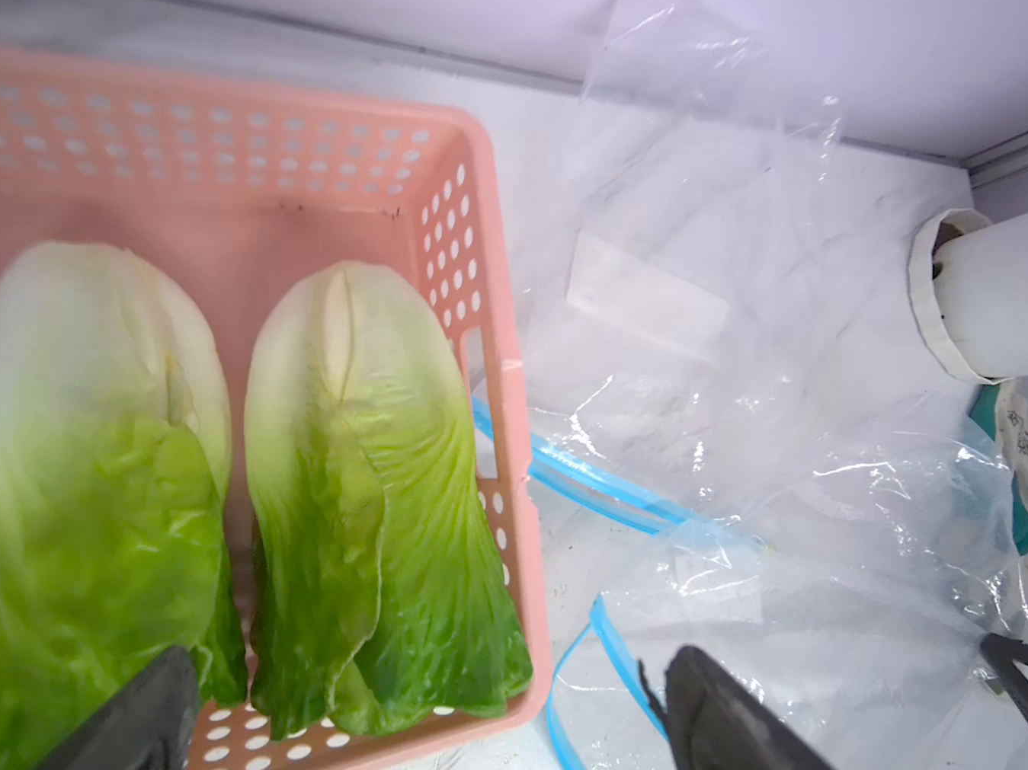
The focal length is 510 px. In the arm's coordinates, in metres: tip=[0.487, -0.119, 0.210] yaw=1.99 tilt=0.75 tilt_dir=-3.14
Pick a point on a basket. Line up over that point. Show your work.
Basket: pixel (194, 123)
Going straight down, the gripper lands at: (357, 601)
Offset right in the image ≈ -0.066 m
Offset up in the image ≈ 0.179 m
Image right, in the arm's axes = (cos(yaw), sin(yaw)) = (cos(1.99), sin(1.99)) = (-0.407, 0.913)
Image up, in the arm's axes = (-sin(yaw), cos(yaw)) = (-0.913, -0.407)
Move = offset right × image right + offset up × image up = -0.066 × (-0.407, 0.913) + 0.179 × (-0.913, -0.407) = (-0.137, -0.133) m
Target = tip + move = (0.487, -0.119) + (-0.137, -0.133) = (0.350, -0.252) m
Length of the move = √((-0.137)² + (-0.133)²) = 0.191 m
Lined up already (within 0.02 m)? 0.191 ≥ 0.02, so no
